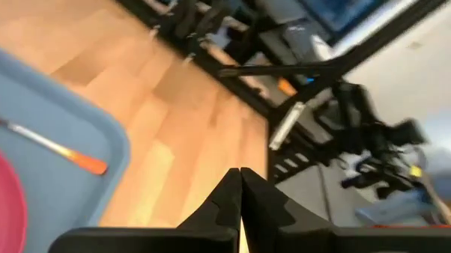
Estimate the gripper-frame move that brings the fingertips to the tray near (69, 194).
A: right: 18.8 cm, up: 11.2 cm, forward: 15.7 cm B: left: 18.8 cm, down: 11.2 cm, forward: 15.7 cm C: right: 18.8 cm, down: 11.2 cm, forward: 15.7 cm D: left: 18.8 cm, up: 11.2 cm, forward: 15.7 cm
Answer: B
